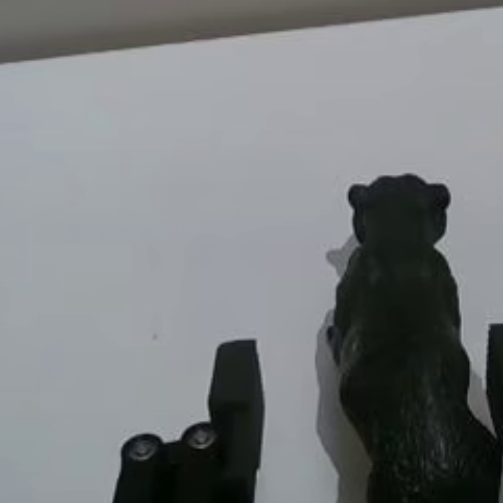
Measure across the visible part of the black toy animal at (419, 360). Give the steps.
True size ≈ 2.5 cm
Opposite edges: (340, 376), (467, 351)
Size in the image = sqrt((467 - 340)^2 + (376 - 351)^2) = 129 px
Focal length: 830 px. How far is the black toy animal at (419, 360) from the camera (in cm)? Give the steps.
Distance from the camera = focal length * true size / size in the image = 830 * 2.5 / 129 = 16.1 cm
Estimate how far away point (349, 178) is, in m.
0.225
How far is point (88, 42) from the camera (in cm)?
25.6
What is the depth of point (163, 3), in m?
0.250
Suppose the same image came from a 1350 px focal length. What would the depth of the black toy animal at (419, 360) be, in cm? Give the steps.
Distance from the camera = focal length * true size / size in the image = 1350 * 2.5 / 129 = 26.2 cm
